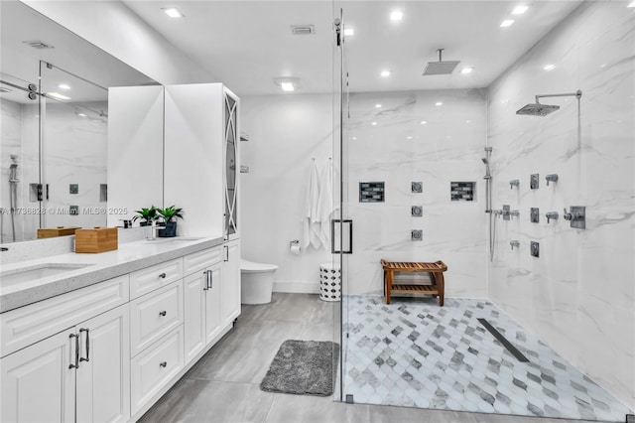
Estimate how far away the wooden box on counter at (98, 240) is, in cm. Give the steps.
Opposite edges: (74, 241), (118, 240)
Real size ≈ 25.0 cm
Size in pixels = √((118 − 74)² + (241 − 240)²) = 44 px
Focal length ≈ 320 px
Depth = focal length × real size / size in pixels = 320 × 25.0 / 44 = 181.8 cm
